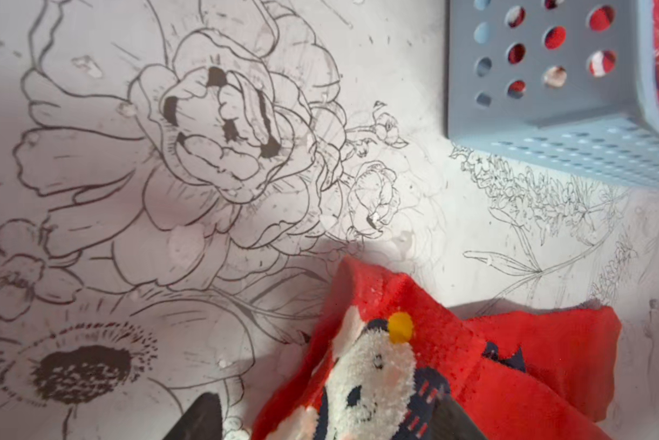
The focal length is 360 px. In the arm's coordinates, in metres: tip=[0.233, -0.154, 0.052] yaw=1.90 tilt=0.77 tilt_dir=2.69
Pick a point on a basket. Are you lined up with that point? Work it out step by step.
Basket: pixel (592, 127)
Spot straight below the gripper: (260, 365)
Gap right in the image ≈ 0.099 m
Gap up in the image ≈ 0.080 m
Image right, in the arm's axes = (cos(yaw), sin(yaw)) = (cos(1.90), sin(1.90)) = (-0.323, 0.946)
Image up, in the arm's axes = (-sin(yaw), cos(yaw)) = (-0.946, -0.323)
Move = gap right * image right + gap up * image up = 0.099 * (-0.323, 0.946) + 0.080 * (-0.946, -0.323) = (-0.108, 0.068) m
Goal = tip + move = (0.233, -0.154) + (-0.108, 0.068) = (0.125, -0.086) m
Length of the move = sqrt((-0.108)^2 + 0.068^2) = 0.128 m
Lined up (within 0.02 m)? 0.128 >= 0.02, so no
